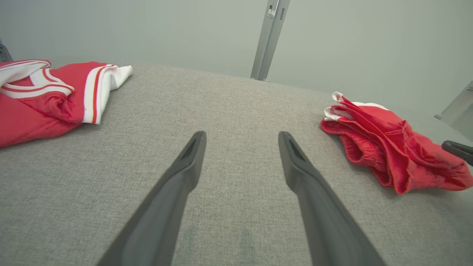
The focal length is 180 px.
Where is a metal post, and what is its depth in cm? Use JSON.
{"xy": [268, 41], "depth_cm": 67.2}
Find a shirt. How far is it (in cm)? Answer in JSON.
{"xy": [44, 96], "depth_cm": 19.2}
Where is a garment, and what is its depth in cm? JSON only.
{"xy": [388, 147], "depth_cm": 21.3}
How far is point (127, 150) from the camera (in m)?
0.20
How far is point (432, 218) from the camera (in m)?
0.20
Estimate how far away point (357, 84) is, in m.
0.79
